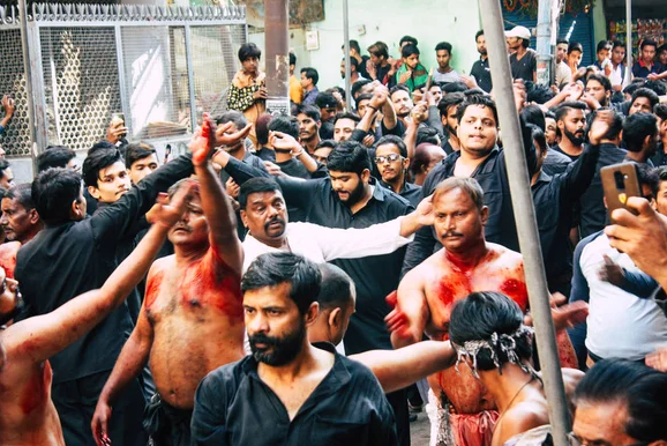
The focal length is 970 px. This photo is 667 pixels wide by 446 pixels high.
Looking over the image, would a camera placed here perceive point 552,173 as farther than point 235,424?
Yes

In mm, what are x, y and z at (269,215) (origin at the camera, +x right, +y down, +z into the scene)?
(-352, -41, 5347)

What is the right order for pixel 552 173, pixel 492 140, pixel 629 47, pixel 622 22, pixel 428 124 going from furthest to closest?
pixel 622 22 → pixel 629 47 → pixel 428 124 → pixel 552 173 → pixel 492 140

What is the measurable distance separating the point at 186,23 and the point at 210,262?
785 centimetres

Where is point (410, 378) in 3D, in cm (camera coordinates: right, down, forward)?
(29, 60, 374)

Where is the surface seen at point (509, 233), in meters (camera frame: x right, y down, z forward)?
(1.06, 0.07, 5.84)

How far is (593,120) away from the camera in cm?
580

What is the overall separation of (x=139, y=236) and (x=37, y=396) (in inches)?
112

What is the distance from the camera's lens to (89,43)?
36.4ft

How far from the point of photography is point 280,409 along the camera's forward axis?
3298mm

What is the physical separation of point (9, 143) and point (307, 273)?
8.42m

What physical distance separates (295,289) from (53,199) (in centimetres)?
217

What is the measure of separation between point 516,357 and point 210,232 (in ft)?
5.17

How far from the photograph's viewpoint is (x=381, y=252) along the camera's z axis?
5.77 metres

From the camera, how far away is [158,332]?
15.9 feet

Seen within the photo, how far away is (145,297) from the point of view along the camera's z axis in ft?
16.2

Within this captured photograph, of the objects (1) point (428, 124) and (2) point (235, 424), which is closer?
(2) point (235, 424)

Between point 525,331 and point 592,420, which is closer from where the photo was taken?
point 592,420

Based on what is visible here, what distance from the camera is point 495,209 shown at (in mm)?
5842

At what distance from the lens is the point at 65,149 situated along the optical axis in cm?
758

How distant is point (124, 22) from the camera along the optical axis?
37.3 feet

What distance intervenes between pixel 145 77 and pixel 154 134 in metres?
0.70

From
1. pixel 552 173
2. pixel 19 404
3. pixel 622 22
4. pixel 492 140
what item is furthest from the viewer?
pixel 622 22
